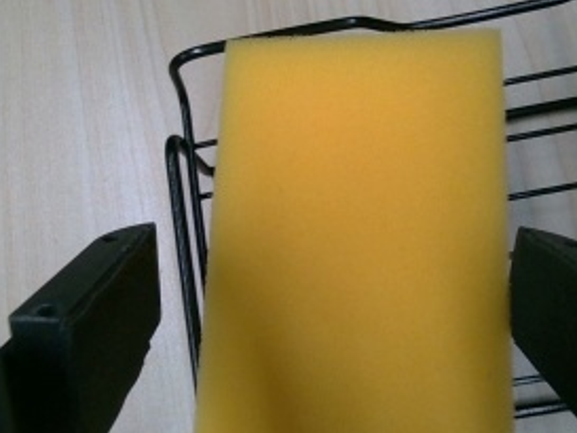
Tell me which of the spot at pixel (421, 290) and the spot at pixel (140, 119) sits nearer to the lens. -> the spot at pixel (421, 290)
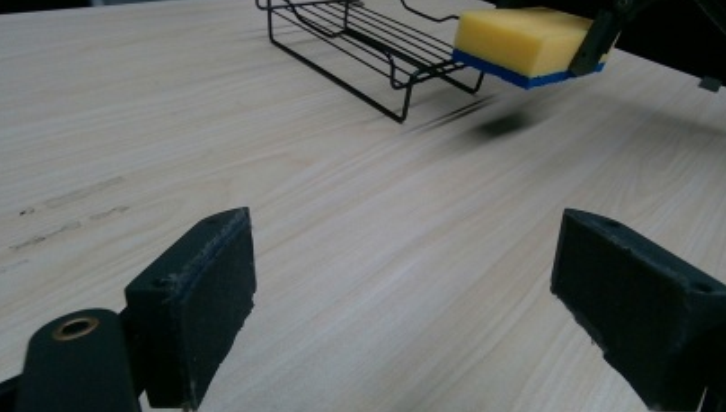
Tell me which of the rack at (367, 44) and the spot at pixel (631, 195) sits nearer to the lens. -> the spot at pixel (631, 195)
